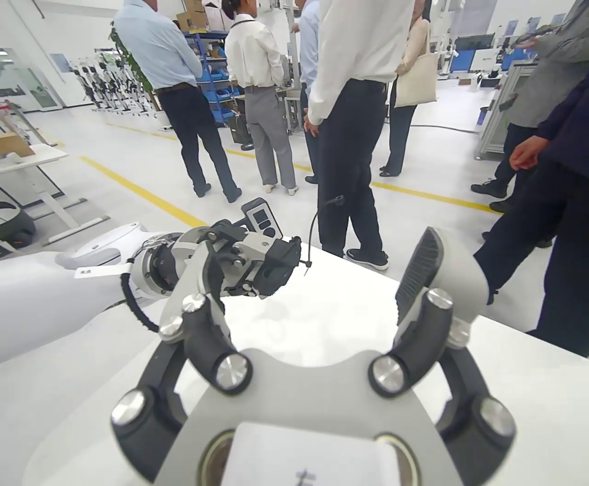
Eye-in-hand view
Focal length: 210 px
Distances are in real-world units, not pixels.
Between the spot at (x=438, y=234) and the spot at (x=200, y=43), the distance is 5.5 meters.
In this image, the depth of the spot at (x=518, y=86) is roughly 2.1 meters.
The 3D distance between the spot at (x=487, y=27) and the spot at (x=518, y=86) comes to 3.9 meters.
By my estimate, the spot at (x=524, y=277) is 1.3 meters from the camera.
The Euclidean distance from the spot at (x=479, y=26) to the spot at (x=524, y=277) measures 6.0 meters.
The spot at (x=383, y=138) sits 3.5 meters from the camera.
The depth of the spot at (x=438, y=234) is 0.1 meters.
The range from the camera to the spot at (x=200, y=43) is 3.8 meters.
